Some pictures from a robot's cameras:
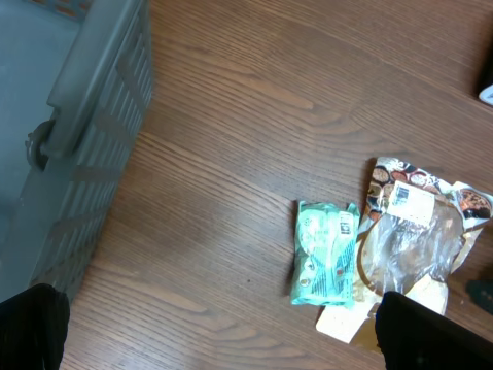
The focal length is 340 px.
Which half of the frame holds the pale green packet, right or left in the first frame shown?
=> right
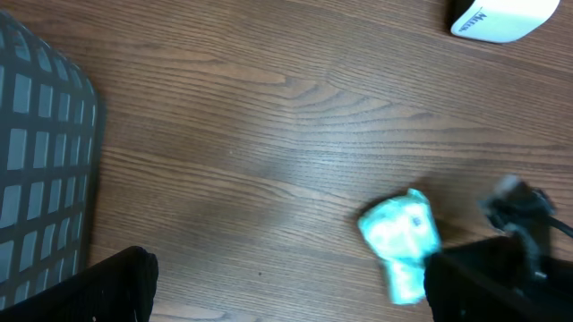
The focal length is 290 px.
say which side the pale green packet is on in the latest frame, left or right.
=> right
